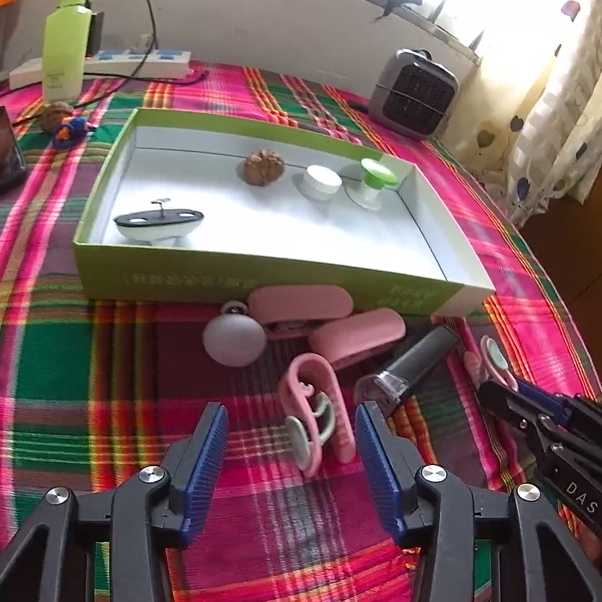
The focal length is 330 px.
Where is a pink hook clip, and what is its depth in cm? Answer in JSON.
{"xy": [310, 378], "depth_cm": 13.9}
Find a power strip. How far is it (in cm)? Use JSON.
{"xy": [164, 63], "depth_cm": 28.8}
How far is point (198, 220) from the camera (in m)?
0.15
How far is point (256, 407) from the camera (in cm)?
13.9
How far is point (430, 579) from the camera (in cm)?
4.4
